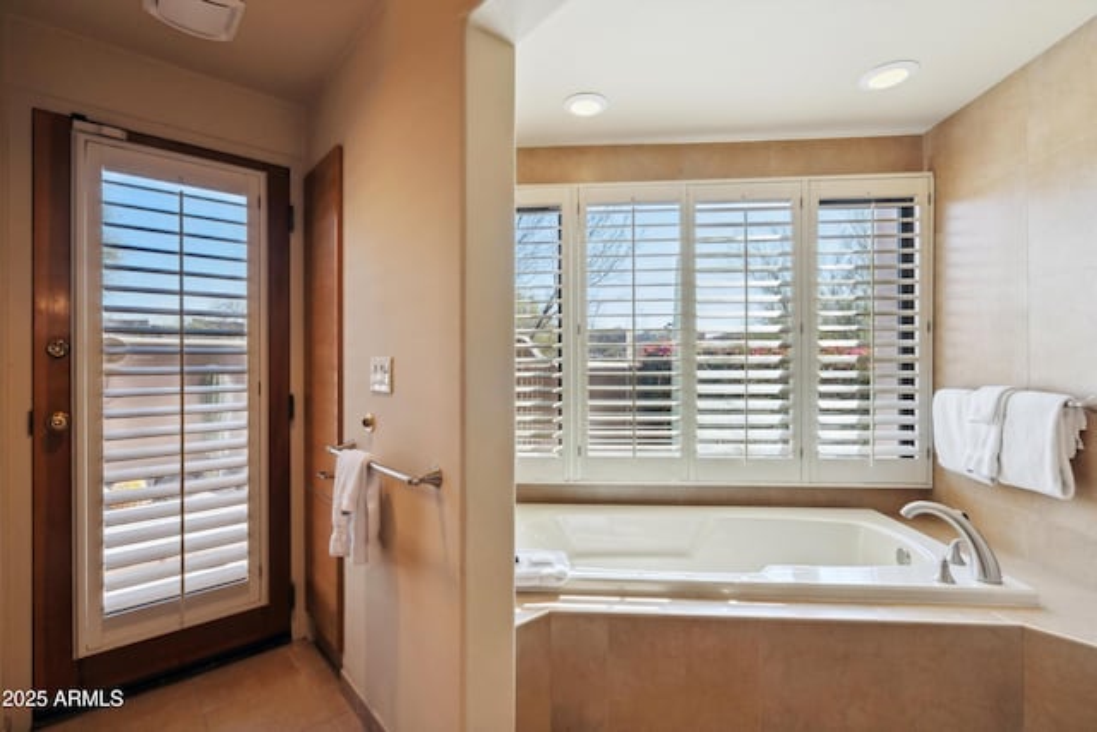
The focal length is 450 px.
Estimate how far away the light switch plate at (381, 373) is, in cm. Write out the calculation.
Edges: (381, 356), (381, 394)
Real size ≈ 12.2 cm
Size in the image = 394 − 356 = 38 px
Depth = focal length × real size / size in the image = 450 × 12.2 / 38 = 144.5 cm
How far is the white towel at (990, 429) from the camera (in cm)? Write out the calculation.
Edges: (994, 385), (976, 480)
Real size ≈ 37.9 cm
Size in the image = √((994 − 976)² + (480 − 385)²) = 97 px
Depth = focal length × real size / size in the image = 450 × 37.9 / 97 = 175.8 cm
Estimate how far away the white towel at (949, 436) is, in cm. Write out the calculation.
Edges: (953, 387), (946, 469)
Real size ≈ 35.6 cm
Size in the image = √((953 − 946)² + (469 − 387)²) = 82 px
Depth = focal length × real size / size in the image = 450 × 35.6 / 82 = 195.4 cm
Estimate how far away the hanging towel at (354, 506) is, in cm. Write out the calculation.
Edges: (354, 448), (354, 563)
Real size ≈ 34.9 cm
Size in the image = 563 − 448 = 115 px
Depth = focal length × real size / size in the image = 450 × 34.9 / 115 = 136.6 cm
